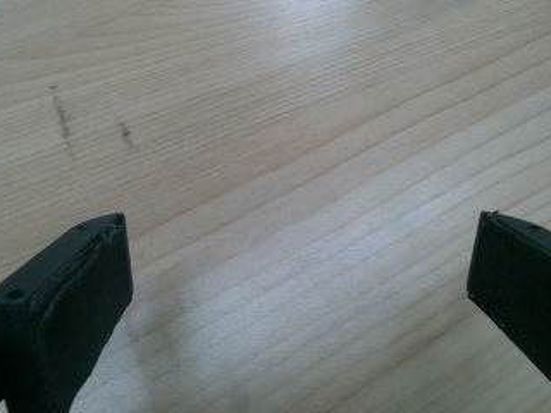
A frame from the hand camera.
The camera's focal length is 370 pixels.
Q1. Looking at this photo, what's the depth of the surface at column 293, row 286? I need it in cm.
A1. 11.6cm

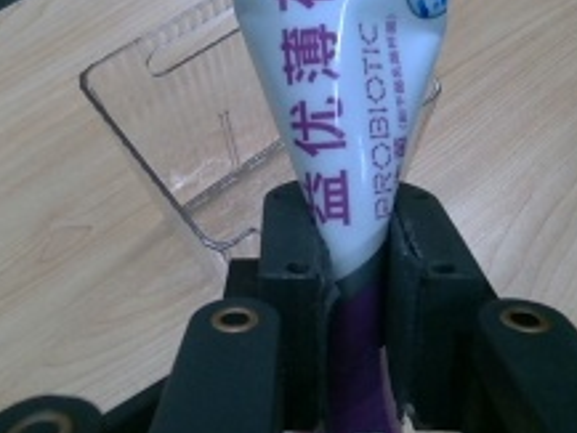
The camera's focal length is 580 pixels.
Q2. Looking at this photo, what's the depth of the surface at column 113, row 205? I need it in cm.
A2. 31.9cm

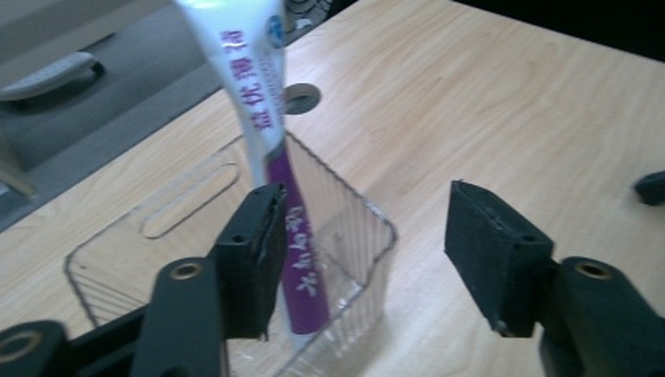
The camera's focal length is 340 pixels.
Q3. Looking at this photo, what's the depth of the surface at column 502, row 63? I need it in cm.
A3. 35.6cm

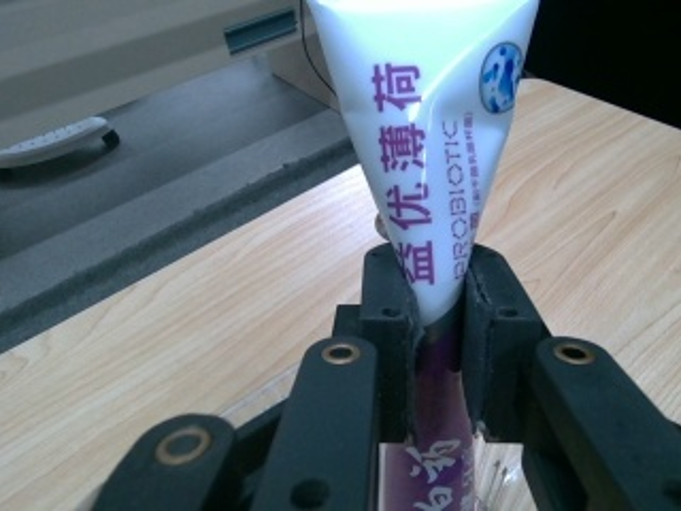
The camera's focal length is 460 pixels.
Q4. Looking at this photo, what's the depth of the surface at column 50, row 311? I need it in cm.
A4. 114.5cm

